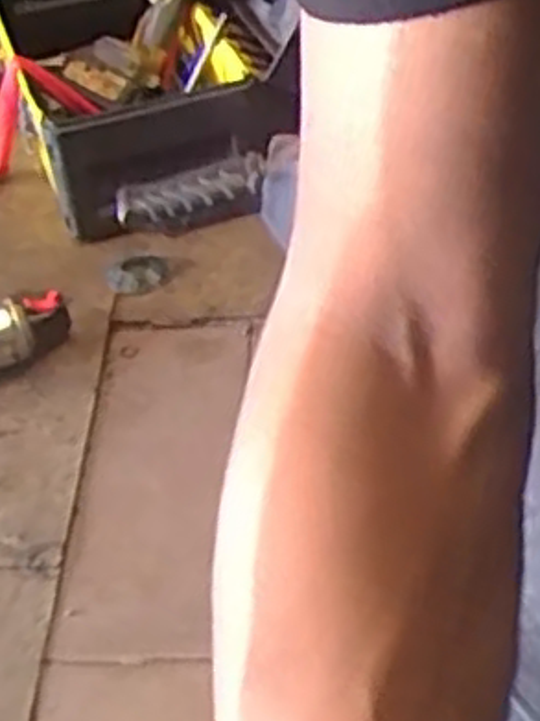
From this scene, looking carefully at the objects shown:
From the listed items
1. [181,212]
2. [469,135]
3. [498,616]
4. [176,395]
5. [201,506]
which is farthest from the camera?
[176,395]

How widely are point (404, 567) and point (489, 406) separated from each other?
0.04 meters

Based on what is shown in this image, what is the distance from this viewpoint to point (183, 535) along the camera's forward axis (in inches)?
34.93

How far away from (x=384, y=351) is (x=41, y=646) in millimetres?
671

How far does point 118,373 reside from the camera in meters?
1.06

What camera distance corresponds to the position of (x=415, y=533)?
0.24m

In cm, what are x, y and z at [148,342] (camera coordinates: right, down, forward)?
(-12.6, -1.8, 109.8)

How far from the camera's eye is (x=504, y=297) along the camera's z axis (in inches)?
9.55

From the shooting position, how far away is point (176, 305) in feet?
3.74

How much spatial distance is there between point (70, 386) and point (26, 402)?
0.05 m

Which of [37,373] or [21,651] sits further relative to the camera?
[37,373]

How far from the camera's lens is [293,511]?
236 millimetres

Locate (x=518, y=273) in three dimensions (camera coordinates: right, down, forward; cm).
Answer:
(5.6, -1.9, 24.2)

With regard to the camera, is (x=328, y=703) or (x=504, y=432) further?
(x=504, y=432)

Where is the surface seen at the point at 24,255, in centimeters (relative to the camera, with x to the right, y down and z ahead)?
(-29.5, -12.5, 128.1)

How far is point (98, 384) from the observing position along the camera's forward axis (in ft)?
3.46

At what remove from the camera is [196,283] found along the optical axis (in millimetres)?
1157

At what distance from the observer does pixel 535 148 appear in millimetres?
229

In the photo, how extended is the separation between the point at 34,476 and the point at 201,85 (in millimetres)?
546

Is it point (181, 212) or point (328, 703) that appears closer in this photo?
point (328, 703)

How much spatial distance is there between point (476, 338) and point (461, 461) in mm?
29

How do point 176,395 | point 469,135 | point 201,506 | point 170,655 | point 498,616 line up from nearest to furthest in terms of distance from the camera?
point 469,135 < point 498,616 < point 170,655 < point 201,506 < point 176,395

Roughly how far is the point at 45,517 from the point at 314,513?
2.438ft
